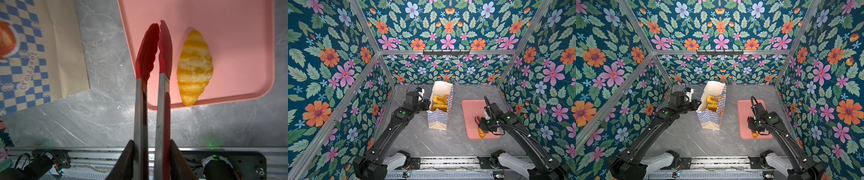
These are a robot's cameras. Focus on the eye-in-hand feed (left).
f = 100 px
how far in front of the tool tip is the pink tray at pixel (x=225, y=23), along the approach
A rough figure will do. 6in
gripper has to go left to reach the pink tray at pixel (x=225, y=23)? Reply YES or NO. NO
